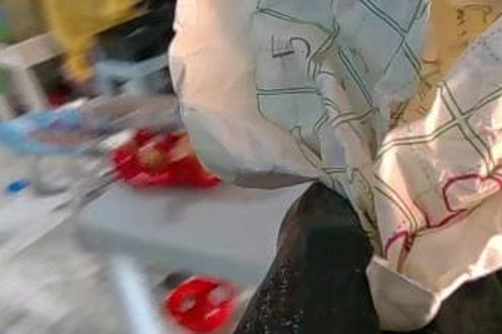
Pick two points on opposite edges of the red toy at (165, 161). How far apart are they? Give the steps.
Real size ≈ 7.8 cm
Opposite edges: (165, 187), (167, 135)
Size in pixels = √((167 − 165)² + (187 − 135)²) = 52 px
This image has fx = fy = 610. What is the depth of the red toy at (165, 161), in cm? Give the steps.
Depth = focal length × real size / size in pixels = 610 × 7.8 / 52 = 91.5 cm
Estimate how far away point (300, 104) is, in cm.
11.0
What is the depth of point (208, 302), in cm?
127.9
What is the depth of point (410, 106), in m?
0.084
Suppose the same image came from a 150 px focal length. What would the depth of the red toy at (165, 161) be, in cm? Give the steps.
Depth = focal length × real size / size in pixels = 150 × 7.8 / 52 = 22.5 cm
